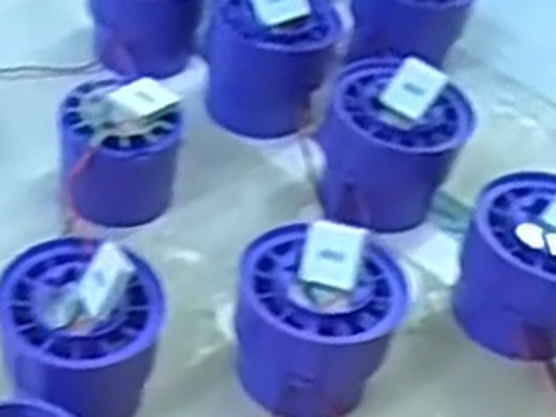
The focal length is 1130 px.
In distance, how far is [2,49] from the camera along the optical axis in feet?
1.75

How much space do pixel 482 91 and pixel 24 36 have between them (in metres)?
0.22

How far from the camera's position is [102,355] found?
1.178 ft

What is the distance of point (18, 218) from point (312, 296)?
13.5 centimetres

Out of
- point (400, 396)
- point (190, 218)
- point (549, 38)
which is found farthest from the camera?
point (549, 38)

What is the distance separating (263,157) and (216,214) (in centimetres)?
4.7

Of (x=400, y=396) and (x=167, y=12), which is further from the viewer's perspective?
(x=167, y=12)

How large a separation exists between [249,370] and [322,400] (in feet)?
0.10

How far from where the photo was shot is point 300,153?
498 millimetres

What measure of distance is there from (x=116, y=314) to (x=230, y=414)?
63mm

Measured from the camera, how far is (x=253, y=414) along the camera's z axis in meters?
0.40

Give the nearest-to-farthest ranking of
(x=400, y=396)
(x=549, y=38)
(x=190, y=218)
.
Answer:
(x=400, y=396), (x=190, y=218), (x=549, y=38)

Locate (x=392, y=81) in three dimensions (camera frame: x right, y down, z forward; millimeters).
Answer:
(44, -50, 468)

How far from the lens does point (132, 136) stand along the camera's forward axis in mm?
438

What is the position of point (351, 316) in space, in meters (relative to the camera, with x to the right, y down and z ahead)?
(0.024, 0.035, 0.379)

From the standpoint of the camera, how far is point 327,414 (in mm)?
386

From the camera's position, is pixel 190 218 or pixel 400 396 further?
pixel 190 218

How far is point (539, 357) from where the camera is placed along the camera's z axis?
42.6cm

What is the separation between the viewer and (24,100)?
1.669ft

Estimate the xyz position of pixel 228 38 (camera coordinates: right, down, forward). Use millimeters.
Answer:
(-22, -72, 491)

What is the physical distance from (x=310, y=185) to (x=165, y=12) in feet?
0.33

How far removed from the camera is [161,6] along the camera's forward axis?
50.7cm
